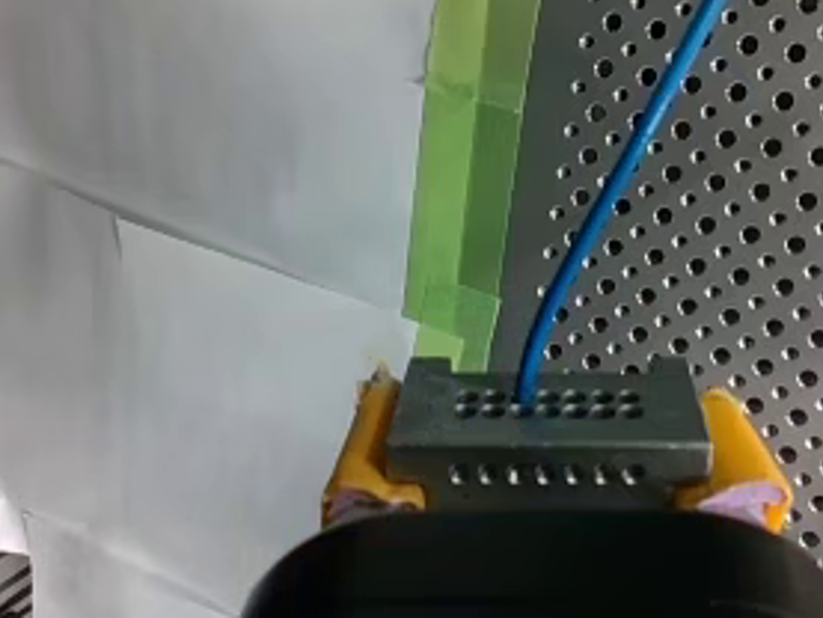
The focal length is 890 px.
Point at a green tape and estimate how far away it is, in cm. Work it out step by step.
Position in the image: (476, 43)
Opposite edges: (422, 125), (517, 138)
Span in the image = sqrt((517 - 422)^2 + (138 - 125)^2) = 96 px
Actual span: about 4.8 cm
Depth = focal length * actual span / span in the image = 890 * 4.8 / 96 = 44.5 cm
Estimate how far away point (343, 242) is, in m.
0.468
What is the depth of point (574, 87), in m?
0.410
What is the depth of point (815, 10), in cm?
37.2
